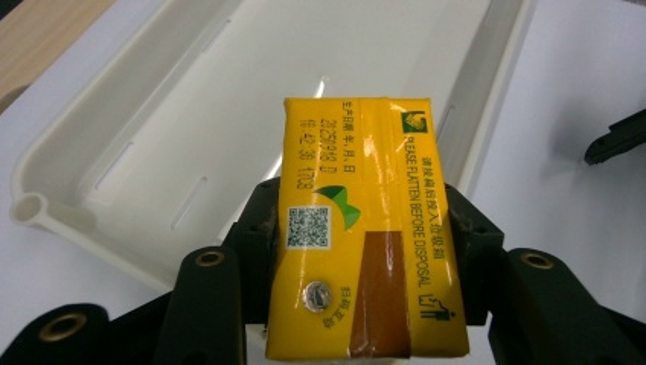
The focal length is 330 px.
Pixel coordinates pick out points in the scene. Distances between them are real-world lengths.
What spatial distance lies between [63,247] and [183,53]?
145 mm

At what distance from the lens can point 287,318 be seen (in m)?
0.070

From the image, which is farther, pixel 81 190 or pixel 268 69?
pixel 268 69

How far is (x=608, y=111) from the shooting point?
0.727ft

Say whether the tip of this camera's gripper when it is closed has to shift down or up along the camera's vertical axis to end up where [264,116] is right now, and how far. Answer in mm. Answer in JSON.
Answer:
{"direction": "up", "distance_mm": 51}

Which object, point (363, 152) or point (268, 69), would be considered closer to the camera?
point (363, 152)

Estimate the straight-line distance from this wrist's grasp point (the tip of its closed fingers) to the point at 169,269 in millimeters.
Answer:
123

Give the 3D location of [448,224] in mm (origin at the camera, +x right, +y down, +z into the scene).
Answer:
(30, 10, 79)

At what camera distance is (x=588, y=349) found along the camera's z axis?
0.047m

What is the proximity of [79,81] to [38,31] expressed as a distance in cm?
10.2

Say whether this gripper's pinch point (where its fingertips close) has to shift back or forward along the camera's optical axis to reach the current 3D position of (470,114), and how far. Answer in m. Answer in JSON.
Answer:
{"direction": "forward", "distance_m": 0.081}

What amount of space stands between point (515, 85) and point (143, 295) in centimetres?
26.8

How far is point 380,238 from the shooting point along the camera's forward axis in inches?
3.01

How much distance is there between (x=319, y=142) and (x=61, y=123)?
0.166 m

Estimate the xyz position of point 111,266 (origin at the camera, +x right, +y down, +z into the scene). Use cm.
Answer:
(-11.6, 4.6, 18.1)

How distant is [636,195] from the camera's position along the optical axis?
201 mm

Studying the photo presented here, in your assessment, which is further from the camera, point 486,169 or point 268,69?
point 268,69

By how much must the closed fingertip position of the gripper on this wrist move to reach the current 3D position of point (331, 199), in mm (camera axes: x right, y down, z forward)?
(-8, -3, -34)

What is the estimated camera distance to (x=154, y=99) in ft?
0.727

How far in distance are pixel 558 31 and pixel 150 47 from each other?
0.951 feet

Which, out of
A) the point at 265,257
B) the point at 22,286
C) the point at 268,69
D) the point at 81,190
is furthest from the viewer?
the point at 268,69

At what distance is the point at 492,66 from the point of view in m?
0.198

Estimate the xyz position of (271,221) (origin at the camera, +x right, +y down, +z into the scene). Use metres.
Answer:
(-0.012, 0.009, 0.076)

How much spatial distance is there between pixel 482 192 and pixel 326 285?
0.161m

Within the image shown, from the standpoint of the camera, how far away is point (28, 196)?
0.158 meters

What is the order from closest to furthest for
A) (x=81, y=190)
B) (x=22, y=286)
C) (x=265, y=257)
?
(x=265, y=257), (x=22, y=286), (x=81, y=190)

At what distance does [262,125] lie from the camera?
216mm
